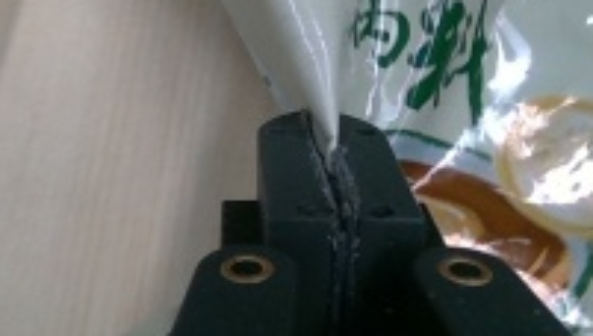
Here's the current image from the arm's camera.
Between the spot at pixel (570, 22) and the spot at pixel (305, 228), the more distant from the lens is the spot at pixel (570, 22).
By my estimate, the spot at pixel (302, 7) is 4in from the camera.
The distance from the camera to the spot at pixel (320, 225) comes out to 3in.
The distance between the lens and the spot at pixel (417, 281) is 3in.
